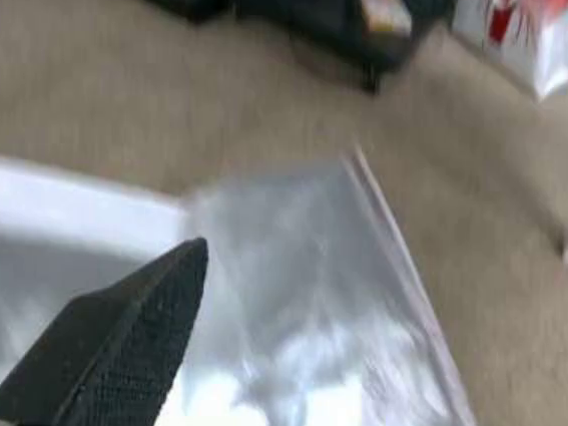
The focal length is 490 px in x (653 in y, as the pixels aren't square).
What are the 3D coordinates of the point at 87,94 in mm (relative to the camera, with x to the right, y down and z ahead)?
(-305, -139, 830)

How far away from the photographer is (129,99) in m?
0.84

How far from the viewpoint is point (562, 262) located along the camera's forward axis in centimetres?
70.2

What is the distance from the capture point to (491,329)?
59.5 cm

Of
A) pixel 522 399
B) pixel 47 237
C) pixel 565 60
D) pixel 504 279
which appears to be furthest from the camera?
pixel 565 60

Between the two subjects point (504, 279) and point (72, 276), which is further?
point (504, 279)

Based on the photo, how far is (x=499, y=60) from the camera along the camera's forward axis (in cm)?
111.6

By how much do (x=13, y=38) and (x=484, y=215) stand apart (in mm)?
825

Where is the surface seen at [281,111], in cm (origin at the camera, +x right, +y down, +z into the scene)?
(-0.1, -13.3, 87.3)

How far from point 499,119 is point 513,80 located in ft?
0.60

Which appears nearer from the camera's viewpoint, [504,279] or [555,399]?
[555,399]

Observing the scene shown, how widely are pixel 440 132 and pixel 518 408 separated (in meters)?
0.48

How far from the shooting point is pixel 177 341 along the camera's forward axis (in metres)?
0.10

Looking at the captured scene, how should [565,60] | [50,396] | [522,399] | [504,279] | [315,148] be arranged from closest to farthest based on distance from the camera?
[50,396] → [522,399] → [504,279] → [315,148] → [565,60]

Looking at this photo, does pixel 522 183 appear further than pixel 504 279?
Yes

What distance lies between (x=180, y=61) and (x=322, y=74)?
0.870 feet

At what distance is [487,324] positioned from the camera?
60.1cm

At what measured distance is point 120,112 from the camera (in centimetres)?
81.1

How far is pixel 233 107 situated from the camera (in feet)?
2.83

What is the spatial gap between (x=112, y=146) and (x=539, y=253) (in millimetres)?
658

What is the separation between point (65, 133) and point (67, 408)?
75.4 centimetres

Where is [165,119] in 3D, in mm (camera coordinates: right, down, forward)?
(-183, -110, 815)

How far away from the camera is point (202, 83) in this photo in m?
0.90
